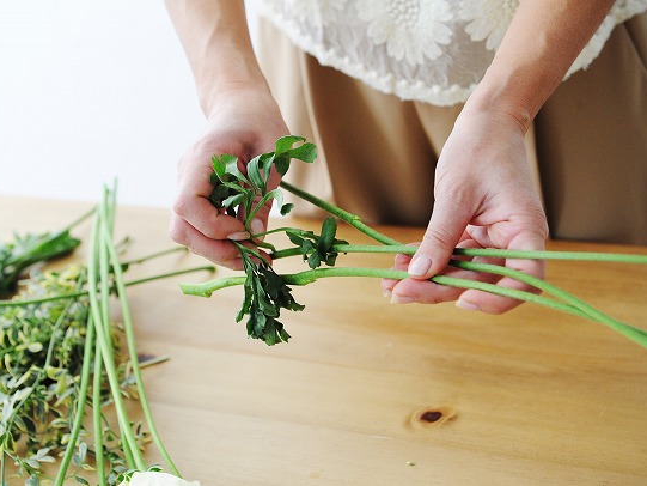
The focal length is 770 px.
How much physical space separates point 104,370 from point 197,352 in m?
0.10

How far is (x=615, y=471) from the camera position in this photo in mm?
634

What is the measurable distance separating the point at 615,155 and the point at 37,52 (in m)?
1.78

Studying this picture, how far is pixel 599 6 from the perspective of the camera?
664 millimetres

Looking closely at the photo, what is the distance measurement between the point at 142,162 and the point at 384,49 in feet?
4.65

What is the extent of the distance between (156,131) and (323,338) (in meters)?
1.50

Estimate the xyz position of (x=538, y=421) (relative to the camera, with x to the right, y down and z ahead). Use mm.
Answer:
(190, 158, 681)

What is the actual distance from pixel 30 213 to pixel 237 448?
57 cm

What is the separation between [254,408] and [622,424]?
0.33 metres

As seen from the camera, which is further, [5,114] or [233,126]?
[5,114]

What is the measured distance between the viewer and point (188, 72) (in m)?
2.13

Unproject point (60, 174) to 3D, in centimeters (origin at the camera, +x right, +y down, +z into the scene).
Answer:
(-74, -19, 214)

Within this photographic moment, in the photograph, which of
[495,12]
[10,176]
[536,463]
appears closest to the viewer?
[536,463]

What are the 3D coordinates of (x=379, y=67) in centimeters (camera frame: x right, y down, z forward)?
(6, -19, 85)

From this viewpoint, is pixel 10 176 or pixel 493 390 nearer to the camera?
pixel 493 390

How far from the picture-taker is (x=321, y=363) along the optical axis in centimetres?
77

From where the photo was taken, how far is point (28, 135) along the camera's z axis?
2.19 metres

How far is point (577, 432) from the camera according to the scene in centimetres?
67

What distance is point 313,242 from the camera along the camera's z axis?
591 mm

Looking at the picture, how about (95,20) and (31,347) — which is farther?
(95,20)

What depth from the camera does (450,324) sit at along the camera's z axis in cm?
81

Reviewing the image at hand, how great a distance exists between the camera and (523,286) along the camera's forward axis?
56 centimetres

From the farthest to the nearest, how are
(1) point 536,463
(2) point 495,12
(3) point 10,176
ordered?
(3) point 10,176, (2) point 495,12, (1) point 536,463
